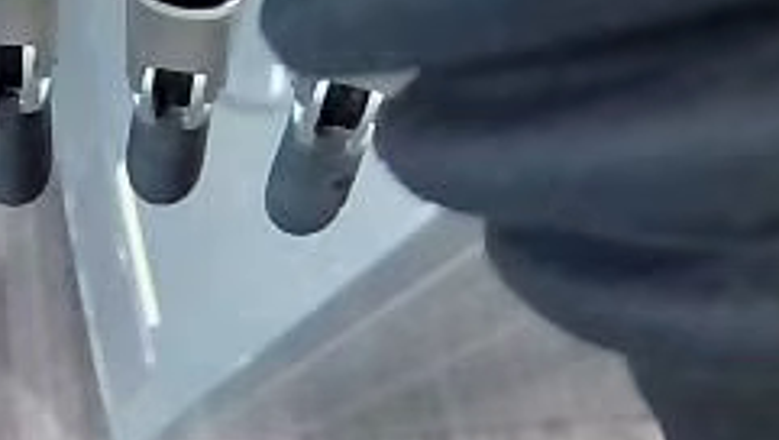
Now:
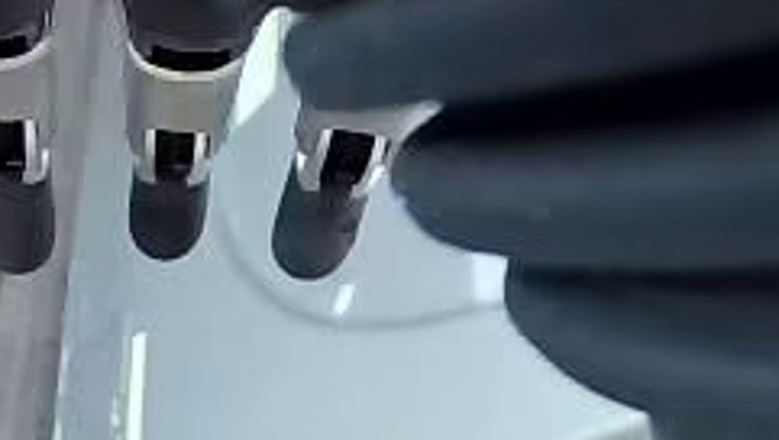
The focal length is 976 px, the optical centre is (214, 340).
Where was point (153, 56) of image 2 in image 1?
on the gripper
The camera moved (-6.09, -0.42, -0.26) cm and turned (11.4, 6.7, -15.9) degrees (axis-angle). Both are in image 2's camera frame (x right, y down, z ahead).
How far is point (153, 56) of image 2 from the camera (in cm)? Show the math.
In image 1: it moves with the camera, so can't triangulate
Estimated depth ≈ 11.6 cm
